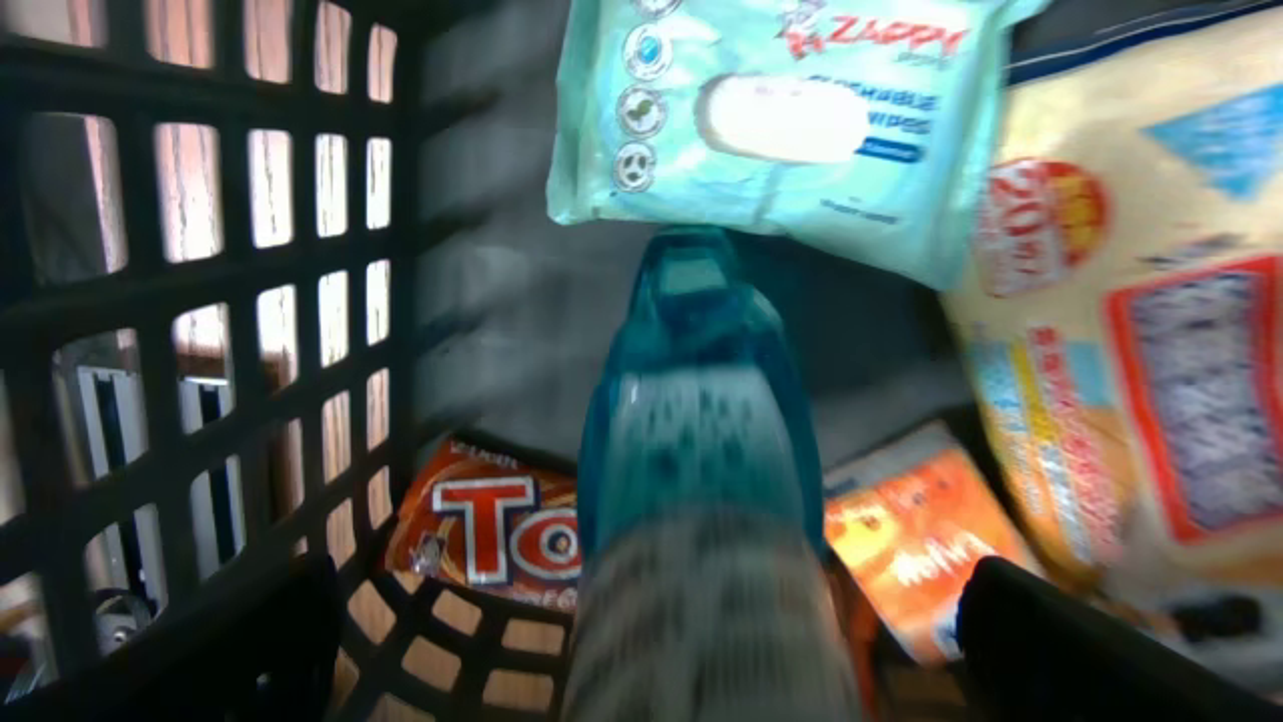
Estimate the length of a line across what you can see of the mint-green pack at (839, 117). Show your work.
True size ≈ 12.1 cm
Opposite edges: (561, 70), (991, 143)
Apparent size = √((991 - 561)² + (143 - 70)²) = 436 px
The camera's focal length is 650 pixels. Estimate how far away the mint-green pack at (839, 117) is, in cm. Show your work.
Depth = focal length · true size / apparent size = 650 · 12.1 / 436 = 18.0 cm
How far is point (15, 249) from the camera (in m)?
0.094
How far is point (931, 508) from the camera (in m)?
0.206
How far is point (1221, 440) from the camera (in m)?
0.194
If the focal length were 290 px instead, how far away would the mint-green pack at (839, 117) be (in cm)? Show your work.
Depth = focal length · true size / apparent size = 290 · 12.1 / 436 = 8.0 cm
